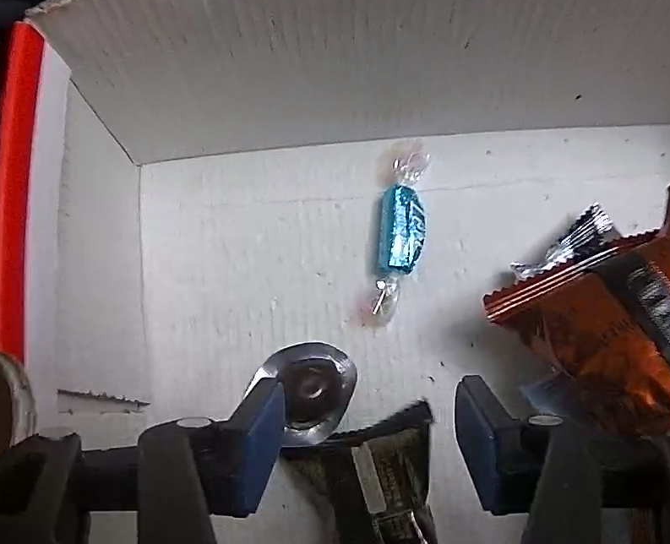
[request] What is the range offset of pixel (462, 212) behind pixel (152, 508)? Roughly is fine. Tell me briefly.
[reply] Around 17 cm, I think.
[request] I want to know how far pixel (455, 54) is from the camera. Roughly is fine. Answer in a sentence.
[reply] It's 20 cm away.
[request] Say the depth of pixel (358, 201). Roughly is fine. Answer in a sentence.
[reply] It's about 25 cm away.
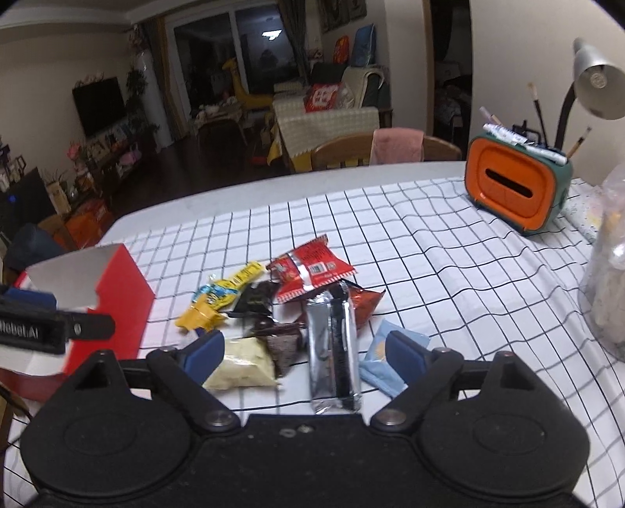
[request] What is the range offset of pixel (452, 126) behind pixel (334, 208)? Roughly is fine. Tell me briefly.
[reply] Around 217 cm, I think.
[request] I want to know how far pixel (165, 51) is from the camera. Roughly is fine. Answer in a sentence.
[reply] It's 317 cm away.
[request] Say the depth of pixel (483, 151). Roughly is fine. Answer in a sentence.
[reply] It's about 41 cm away.
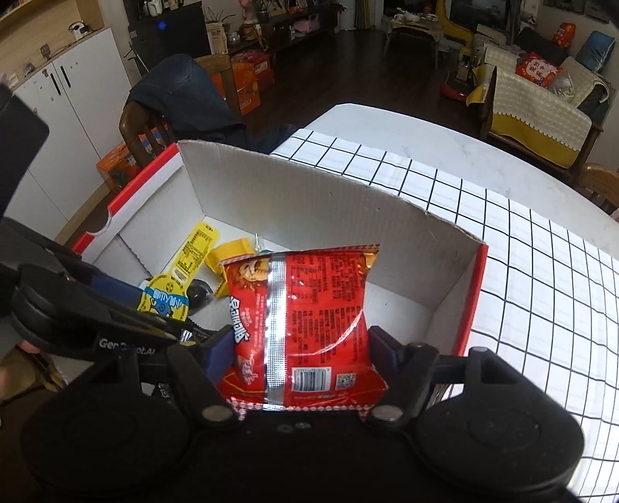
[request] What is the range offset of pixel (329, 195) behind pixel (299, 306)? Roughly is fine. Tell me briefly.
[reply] Around 7 cm, I think.
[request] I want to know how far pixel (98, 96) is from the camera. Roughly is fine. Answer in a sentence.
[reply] It's 107 cm away.
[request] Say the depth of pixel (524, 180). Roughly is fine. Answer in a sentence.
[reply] It's about 34 cm away.
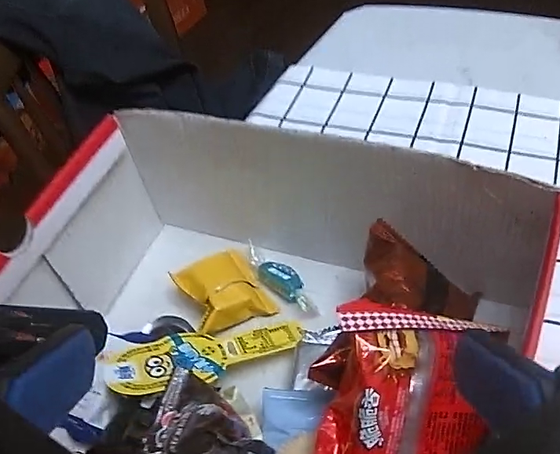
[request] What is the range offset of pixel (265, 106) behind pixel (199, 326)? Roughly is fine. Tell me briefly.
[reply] Around 15 cm, I think.
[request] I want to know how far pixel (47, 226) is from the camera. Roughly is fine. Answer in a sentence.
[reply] It's 33 cm away.
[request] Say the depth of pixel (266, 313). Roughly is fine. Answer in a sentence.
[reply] It's about 36 cm away.
